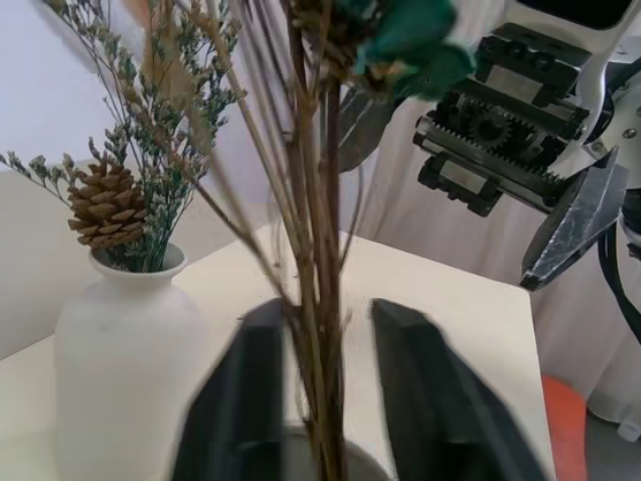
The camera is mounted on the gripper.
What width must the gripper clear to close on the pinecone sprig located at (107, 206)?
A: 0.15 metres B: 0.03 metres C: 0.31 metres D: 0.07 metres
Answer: B
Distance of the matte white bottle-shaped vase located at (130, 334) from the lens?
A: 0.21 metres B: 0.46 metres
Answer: A
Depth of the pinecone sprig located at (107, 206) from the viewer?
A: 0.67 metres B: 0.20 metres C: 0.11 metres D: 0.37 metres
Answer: B
